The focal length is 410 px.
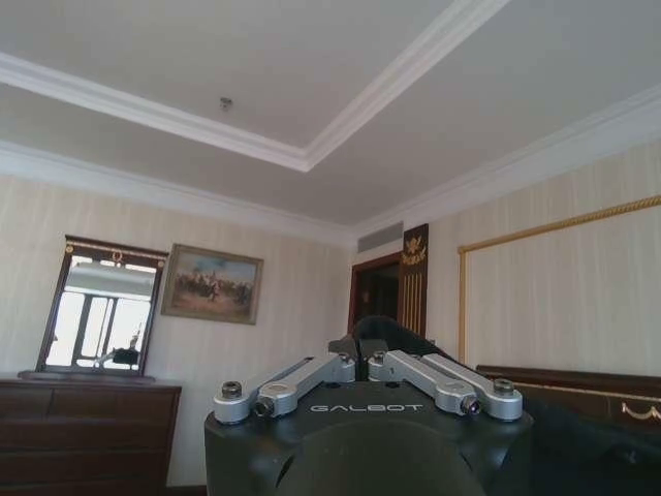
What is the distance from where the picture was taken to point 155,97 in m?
2.489

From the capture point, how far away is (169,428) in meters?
2.779

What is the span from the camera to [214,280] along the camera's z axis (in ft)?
11.719

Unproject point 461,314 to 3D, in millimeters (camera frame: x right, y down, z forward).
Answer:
(877, 414, 2777)

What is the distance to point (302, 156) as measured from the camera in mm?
3047

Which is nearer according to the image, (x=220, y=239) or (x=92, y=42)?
(x=92, y=42)

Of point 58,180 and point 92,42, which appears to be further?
point 58,180

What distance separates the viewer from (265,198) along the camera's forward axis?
371.2 cm

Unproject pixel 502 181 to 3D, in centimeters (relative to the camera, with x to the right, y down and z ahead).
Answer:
(112.0, -47.8, 267.8)

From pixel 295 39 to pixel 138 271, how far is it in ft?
7.325

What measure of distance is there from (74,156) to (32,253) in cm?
79.3

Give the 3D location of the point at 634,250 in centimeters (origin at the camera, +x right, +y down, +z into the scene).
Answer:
(141.9, -1.6, 189.9)

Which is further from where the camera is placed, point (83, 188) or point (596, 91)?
point (83, 188)

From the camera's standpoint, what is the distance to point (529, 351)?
2275 millimetres

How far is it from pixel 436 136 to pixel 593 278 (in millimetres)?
1166

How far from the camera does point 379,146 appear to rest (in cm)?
264.4

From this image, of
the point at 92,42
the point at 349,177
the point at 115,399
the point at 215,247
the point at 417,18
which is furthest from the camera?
the point at 215,247

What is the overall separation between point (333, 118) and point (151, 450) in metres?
2.487

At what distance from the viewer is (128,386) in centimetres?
270.6

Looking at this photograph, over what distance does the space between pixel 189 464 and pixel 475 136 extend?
3.207 metres

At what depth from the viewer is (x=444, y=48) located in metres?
1.802

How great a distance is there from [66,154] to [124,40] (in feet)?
4.888

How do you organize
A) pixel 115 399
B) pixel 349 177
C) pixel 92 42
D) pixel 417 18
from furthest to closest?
pixel 349 177 > pixel 115 399 > pixel 92 42 > pixel 417 18
